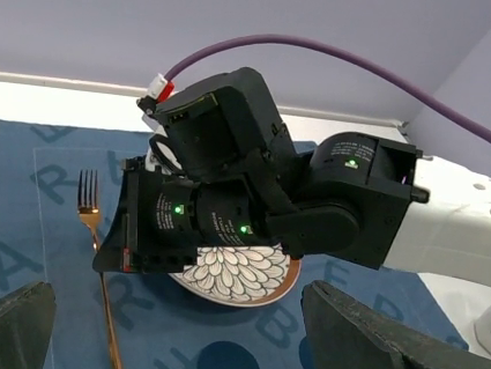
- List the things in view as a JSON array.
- ["robot arm", "fork", "patterned plate", "purple cable", "blue mat", "white table", "gripper fingers"]
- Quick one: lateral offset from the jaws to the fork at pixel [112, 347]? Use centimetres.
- 7.6 centimeters to the left or so.
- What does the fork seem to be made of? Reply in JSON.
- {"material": "metal"}
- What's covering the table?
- A blue mat with letters on it
